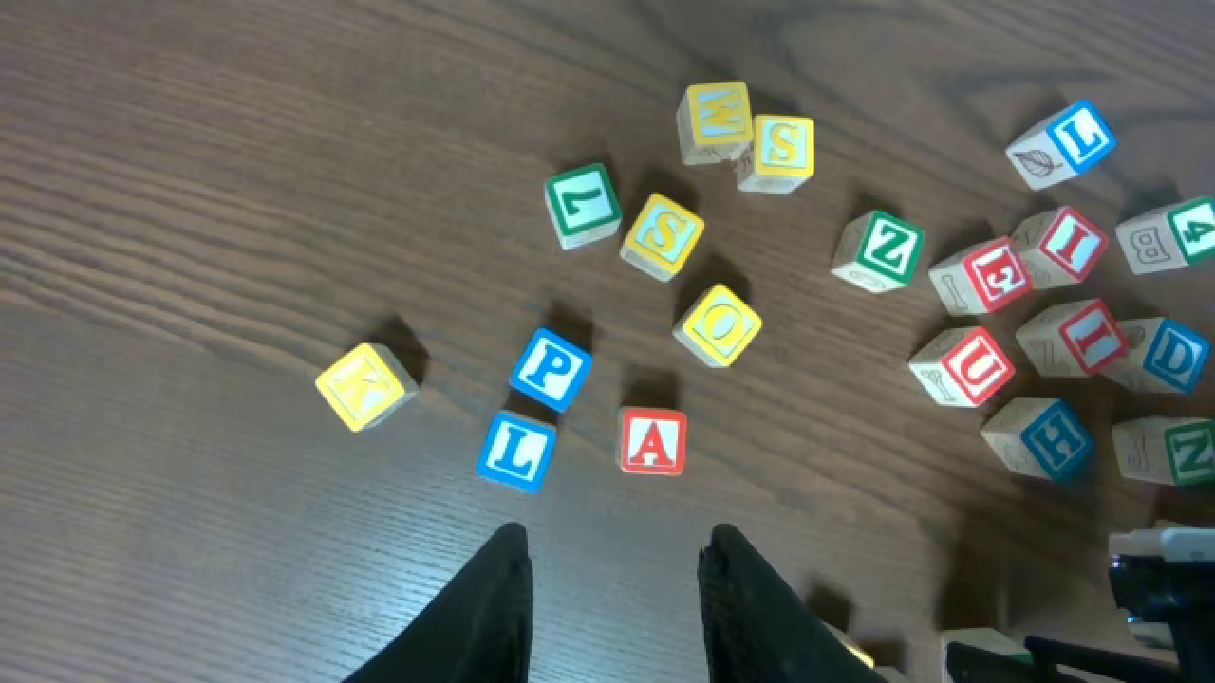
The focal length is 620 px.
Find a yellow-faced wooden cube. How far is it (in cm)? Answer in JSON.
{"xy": [365, 387], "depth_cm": 27.9}
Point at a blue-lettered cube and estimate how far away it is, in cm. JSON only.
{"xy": [551, 372], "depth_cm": 28.6}
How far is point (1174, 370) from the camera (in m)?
0.313
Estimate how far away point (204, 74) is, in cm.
31.0
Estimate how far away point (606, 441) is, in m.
0.317
